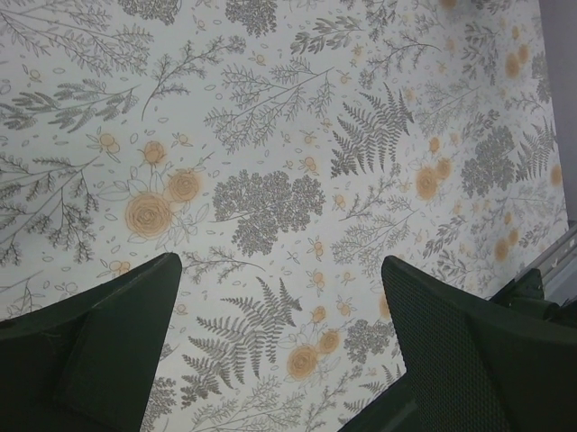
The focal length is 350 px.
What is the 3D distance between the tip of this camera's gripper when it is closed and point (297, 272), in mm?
249

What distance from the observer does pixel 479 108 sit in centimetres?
53.6

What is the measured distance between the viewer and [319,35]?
1.278ft

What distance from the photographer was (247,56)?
1.149 ft

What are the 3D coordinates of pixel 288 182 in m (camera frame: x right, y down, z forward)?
(0.007, -0.040, 0.381)

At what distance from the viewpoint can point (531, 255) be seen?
25.06 inches

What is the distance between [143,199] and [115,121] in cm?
7.0

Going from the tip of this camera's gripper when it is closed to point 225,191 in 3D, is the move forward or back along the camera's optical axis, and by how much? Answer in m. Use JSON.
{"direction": "forward", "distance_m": 0.198}

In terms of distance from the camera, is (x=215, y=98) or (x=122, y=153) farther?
(x=215, y=98)

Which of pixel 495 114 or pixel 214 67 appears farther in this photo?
pixel 495 114

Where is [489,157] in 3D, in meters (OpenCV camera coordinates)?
(0.332, -0.099, 0.557)

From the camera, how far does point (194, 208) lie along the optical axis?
1.095 ft

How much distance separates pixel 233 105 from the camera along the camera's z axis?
346 millimetres

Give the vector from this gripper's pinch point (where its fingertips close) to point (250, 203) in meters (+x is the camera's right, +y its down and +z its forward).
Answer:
(-0.030, -0.034, 0.211)

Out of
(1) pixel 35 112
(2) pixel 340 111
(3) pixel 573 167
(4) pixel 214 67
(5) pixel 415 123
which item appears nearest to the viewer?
(1) pixel 35 112

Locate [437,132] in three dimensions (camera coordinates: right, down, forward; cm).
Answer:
(21.9, -12.1, 49.3)

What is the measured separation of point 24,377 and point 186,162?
281mm

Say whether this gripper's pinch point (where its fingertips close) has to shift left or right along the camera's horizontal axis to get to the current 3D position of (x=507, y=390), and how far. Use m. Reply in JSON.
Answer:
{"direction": "right", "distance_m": 0.044}

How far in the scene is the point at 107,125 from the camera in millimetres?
294

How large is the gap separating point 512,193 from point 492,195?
0.058 metres

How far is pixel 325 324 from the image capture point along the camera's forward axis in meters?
0.416

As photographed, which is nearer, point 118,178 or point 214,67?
point 118,178

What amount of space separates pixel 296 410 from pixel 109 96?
0.377m

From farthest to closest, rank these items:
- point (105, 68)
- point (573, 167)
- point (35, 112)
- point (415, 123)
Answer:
1. point (573, 167)
2. point (415, 123)
3. point (105, 68)
4. point (35, 112)

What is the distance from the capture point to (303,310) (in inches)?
15.76

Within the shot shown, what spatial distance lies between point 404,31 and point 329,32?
0.122 meters

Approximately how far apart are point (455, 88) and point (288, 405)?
0.481 m
